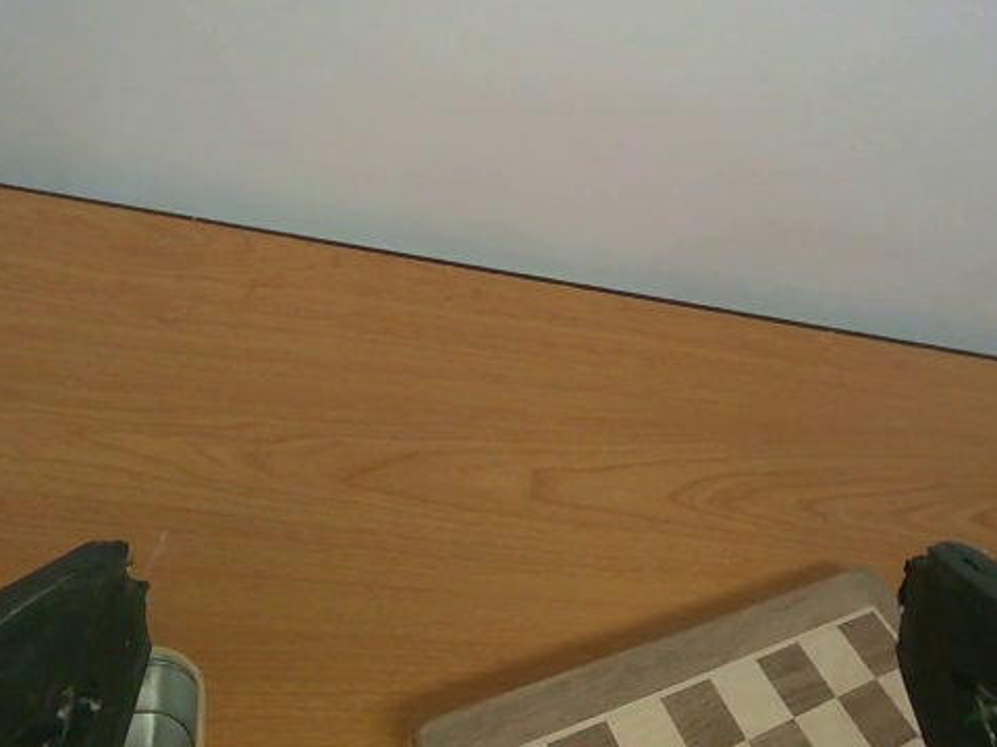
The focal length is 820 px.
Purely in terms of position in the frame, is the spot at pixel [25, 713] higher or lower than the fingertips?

lower

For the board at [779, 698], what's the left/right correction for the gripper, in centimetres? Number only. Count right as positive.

12.3

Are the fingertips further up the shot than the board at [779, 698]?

yes

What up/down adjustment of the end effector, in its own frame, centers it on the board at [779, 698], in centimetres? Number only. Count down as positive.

25.9

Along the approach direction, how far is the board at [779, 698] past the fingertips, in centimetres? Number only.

19.7

